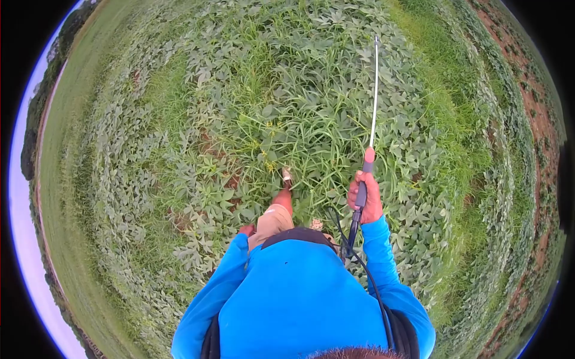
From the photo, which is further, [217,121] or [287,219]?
[217,121]

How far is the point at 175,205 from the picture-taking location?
1188 mm

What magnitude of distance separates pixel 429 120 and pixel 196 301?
1.451 m

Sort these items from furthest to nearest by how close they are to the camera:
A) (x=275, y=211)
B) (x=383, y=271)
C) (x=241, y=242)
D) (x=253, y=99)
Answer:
(x=253, y=99) > (x=275, y=211) > (x=241, y=242) > (x=383, y=271)

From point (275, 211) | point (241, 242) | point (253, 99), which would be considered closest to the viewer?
point (241, 242)

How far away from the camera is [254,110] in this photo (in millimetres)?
956

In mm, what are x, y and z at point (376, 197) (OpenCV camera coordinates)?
(181, 22, 364)

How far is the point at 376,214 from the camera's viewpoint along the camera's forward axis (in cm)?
37.1

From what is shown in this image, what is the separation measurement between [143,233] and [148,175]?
580 millimetres

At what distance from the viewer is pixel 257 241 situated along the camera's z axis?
64.0 cm

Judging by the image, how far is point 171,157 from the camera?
4.006 feet

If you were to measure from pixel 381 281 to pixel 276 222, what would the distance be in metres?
0.458

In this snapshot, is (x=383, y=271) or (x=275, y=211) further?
(x=275, y=211)

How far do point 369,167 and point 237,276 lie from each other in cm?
42.8

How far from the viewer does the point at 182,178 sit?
3.890ft

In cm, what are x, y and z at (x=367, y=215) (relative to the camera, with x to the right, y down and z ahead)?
(17.0, 6.3, 38.6)

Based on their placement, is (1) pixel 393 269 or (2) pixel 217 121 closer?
(1) pixel 393 269

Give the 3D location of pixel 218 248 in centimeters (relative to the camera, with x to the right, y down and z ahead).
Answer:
(-50.4, 42.4, 114.9)

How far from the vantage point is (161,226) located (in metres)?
1.268

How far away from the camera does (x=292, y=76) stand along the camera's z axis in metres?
0.999

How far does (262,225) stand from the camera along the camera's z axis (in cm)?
70.5

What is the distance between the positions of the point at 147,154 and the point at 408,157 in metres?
2.082

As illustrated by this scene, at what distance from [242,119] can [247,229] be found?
0.725 metres
